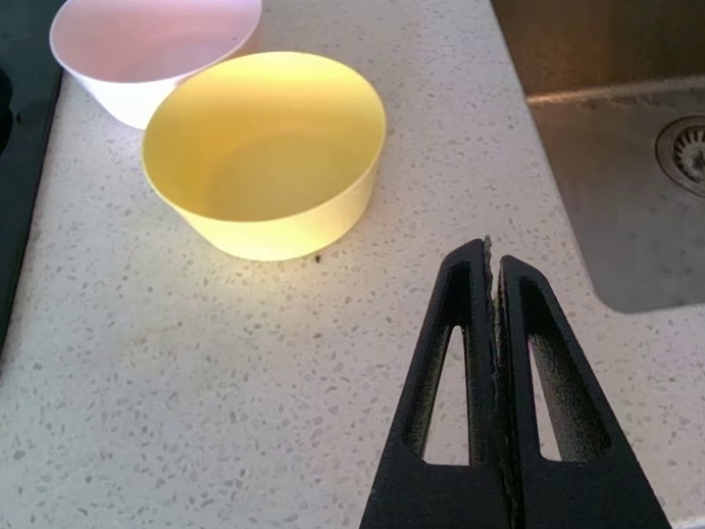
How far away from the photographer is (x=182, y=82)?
0.369 m

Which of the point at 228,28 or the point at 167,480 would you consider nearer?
the point at 167,480

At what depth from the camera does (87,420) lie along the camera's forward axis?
12.52 inches

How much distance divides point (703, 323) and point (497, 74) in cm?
20.1

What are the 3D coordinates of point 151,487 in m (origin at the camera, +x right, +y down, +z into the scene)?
(-0.086, 0.097, 0.295)

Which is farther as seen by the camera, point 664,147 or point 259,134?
point 664,147

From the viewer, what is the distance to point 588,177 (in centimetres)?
62.1

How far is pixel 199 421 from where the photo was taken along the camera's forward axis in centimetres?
30.9

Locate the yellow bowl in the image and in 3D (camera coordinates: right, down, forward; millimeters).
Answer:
[266, 154], at (-47, -62, 388)

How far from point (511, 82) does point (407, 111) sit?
6.9 centimetres

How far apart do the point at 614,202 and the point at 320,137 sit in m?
0.341

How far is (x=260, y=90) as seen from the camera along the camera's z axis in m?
0.387

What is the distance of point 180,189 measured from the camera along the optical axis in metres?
0.359

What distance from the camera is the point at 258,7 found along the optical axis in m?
0.410

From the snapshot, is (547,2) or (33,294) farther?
(547,2)

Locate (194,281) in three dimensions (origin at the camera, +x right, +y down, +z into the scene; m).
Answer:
(-0.080, 0.009, 0.355)

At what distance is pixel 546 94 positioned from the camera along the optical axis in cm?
69.8

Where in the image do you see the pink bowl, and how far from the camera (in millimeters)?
(154, 32), 442 millimeters

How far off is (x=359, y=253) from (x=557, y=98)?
433 mm
